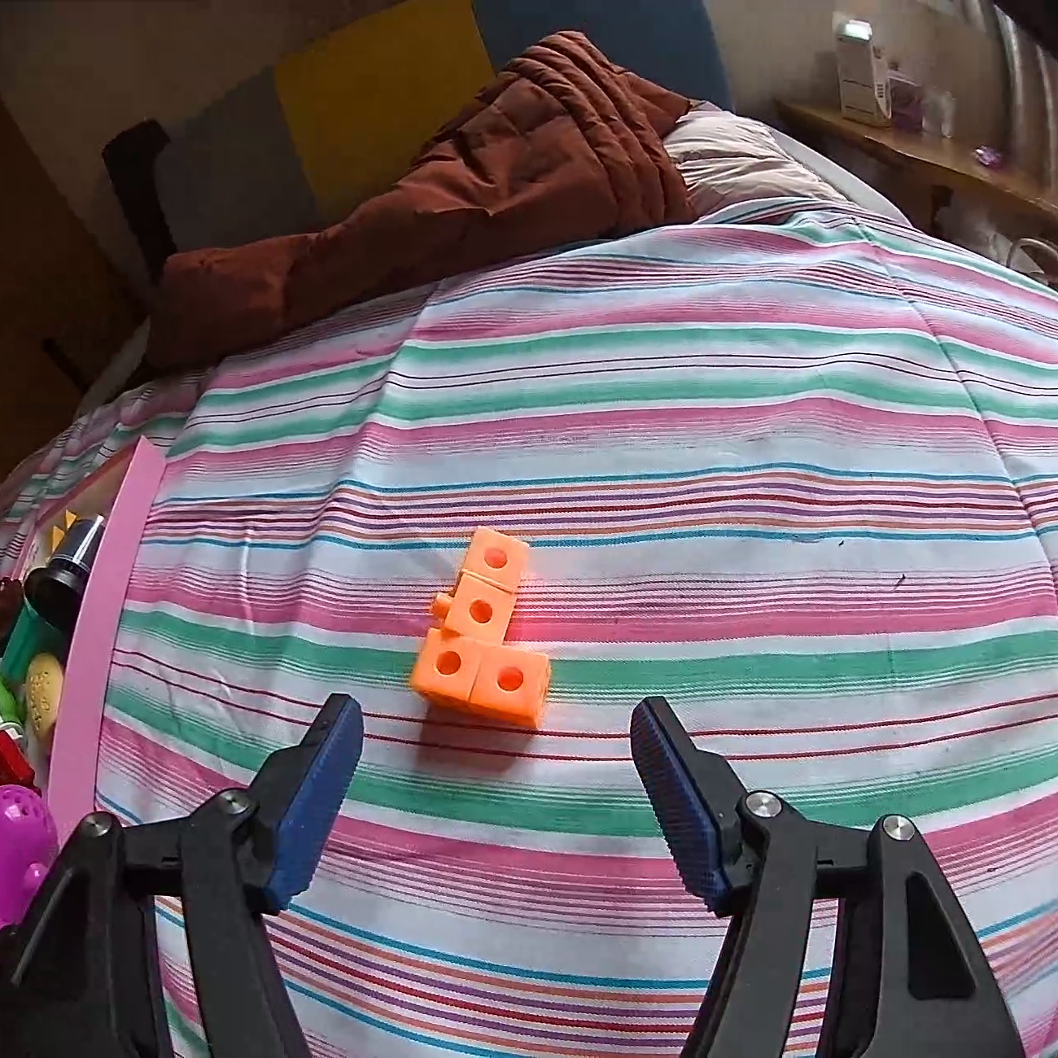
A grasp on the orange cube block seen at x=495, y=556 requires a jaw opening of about 2.0 centimetres.
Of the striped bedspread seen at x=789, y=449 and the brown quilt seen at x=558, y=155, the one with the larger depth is the brown quilt.
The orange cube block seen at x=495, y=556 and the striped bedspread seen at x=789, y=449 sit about 12.7 centimetres from each other.
